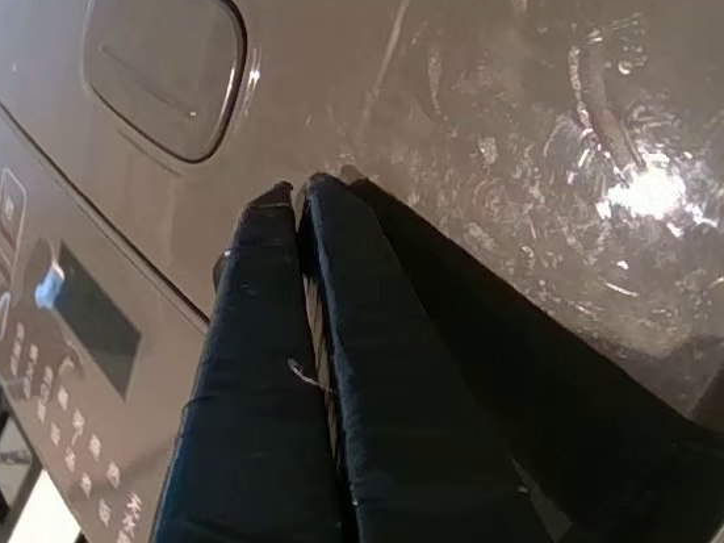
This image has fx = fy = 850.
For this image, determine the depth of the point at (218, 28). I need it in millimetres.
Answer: 178 millimetres.
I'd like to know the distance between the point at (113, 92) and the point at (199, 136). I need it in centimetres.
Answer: 3.8 centimetres.
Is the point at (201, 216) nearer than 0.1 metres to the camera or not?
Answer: No.
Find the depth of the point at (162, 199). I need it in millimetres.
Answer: 190 millimetres.
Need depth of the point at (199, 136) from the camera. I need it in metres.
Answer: 0.182 metres.
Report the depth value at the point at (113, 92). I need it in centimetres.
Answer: 20.5 centimetres.
